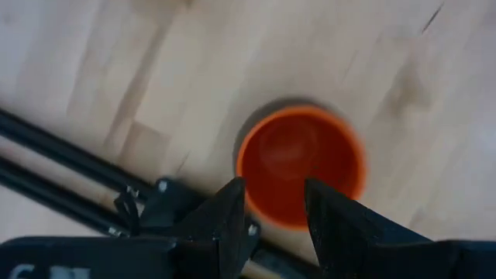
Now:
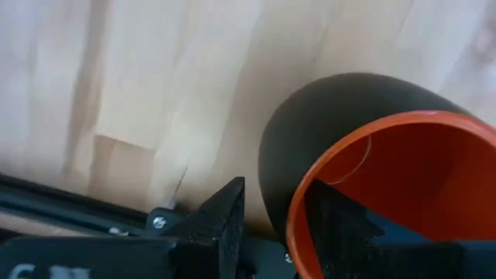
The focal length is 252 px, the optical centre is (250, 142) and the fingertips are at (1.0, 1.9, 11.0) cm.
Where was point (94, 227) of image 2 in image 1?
[116, 183]
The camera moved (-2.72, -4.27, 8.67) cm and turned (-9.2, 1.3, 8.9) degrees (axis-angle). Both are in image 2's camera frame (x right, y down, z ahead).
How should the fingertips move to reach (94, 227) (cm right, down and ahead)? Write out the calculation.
Same point in image 1: (116, 183)
Lens distortion: small
Corrected for the turn = (116, 183) rotated by (9.2, -1.3, -8.9) degrees = (116, 163)
Shift in y = 163 - 227 = -64 px
Pixels from centre = 163 - 142 = 21 px
Depth = (focal length * move down - pixels from centre * move ahead) / shift = (252 * (-4.27) - 21 * 8.67) / (-64) = (-1076.04 - 182.07) / (-64) = -1258.11 / (-64) = 19.7 cm
Right of the camera: about -12.4 cm
Down from the camera: about 6.8 cm
Offset = (right, down, depth) - fingertips = (-12.4, 6.8, 19.7) - (1.0, 1.9, 11.0) = (-13.4, 4.9, 8.7) cm
Between the fingers? no
